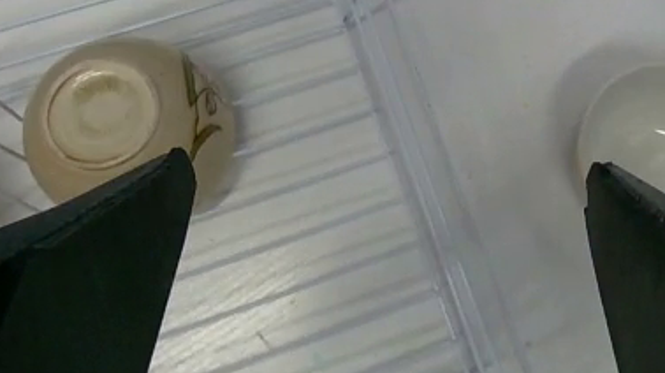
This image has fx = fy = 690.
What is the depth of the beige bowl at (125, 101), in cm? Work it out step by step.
Physical span ≈ 10.8 cm
Edges: (26, 115), (234, 130)
Span in the image = √((234 - 26)² + (130 - 115)²) = 209 px
Depth = focal length · physical span / span in the image = 690 · 10.8 / 209 = 35.7 cm
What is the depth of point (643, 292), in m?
0.112
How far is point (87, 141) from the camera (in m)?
0.351
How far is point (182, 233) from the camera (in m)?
0.146
